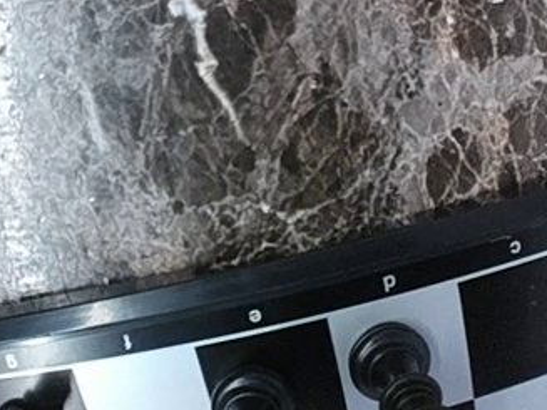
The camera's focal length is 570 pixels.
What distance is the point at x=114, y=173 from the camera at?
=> 0.142m.
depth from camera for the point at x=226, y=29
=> 0.138m.
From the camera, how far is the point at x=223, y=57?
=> 0.138m.
